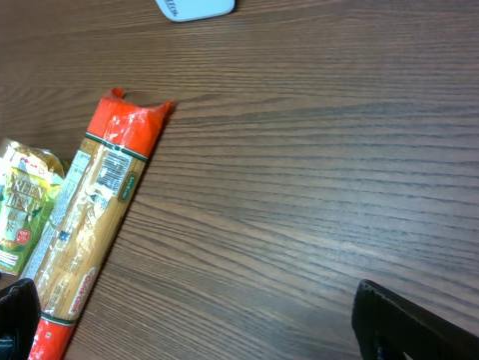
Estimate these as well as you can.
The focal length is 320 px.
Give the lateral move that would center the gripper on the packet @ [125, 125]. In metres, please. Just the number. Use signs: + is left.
+0.07
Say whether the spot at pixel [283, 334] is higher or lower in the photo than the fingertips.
lower
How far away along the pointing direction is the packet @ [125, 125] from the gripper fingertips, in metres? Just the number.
0.25
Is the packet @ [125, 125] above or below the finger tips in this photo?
above
